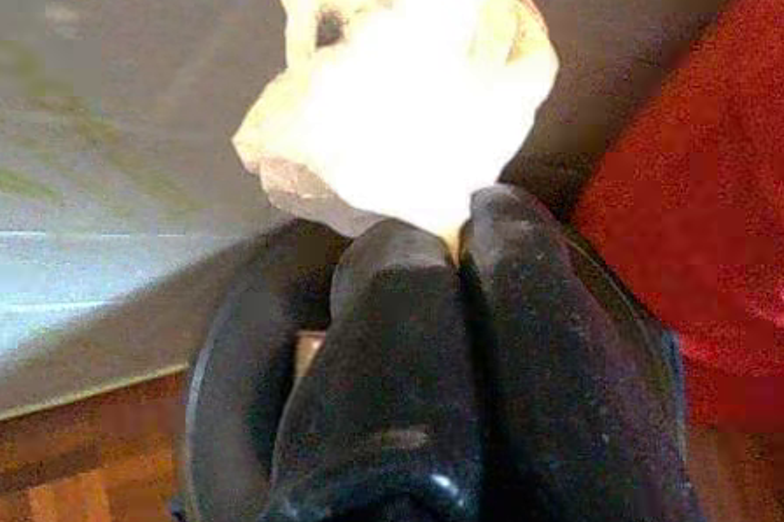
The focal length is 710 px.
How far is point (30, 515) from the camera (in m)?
0.68
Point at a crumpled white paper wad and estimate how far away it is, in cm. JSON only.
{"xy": [398, 76], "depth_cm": 9.2}
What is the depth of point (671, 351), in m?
0.43
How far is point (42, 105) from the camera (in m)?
0.24
